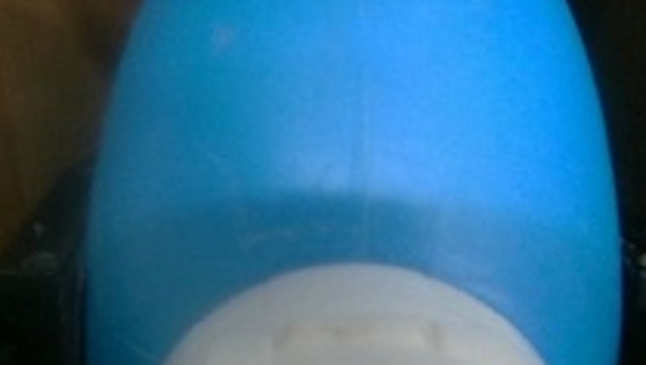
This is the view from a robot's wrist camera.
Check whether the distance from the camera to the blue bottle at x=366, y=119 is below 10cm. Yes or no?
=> Yes
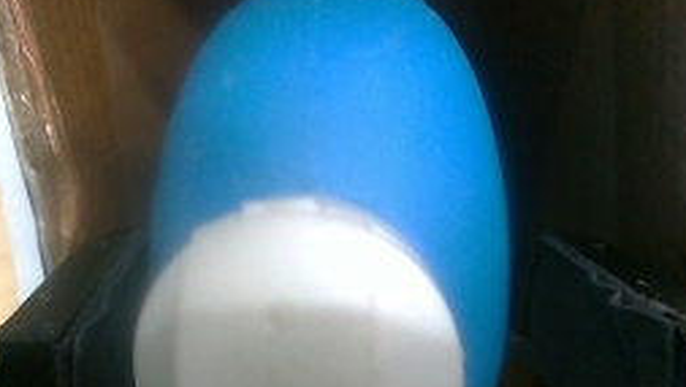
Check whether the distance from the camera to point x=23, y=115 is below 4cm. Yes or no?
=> No
